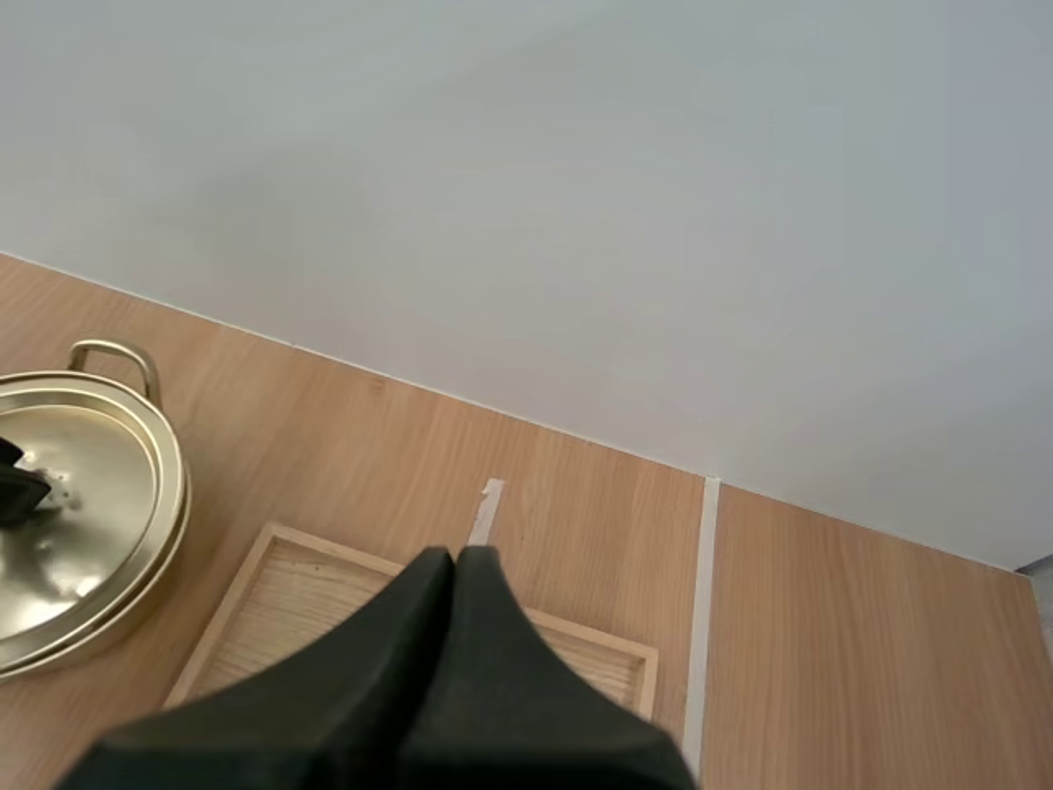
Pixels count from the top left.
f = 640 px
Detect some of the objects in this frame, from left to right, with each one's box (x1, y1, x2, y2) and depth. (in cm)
- metal pot lid: [0, 341, 186, 672]; 35.4 cm
- wooden tray: [165, 525, 658, 719]; 39.3 cm

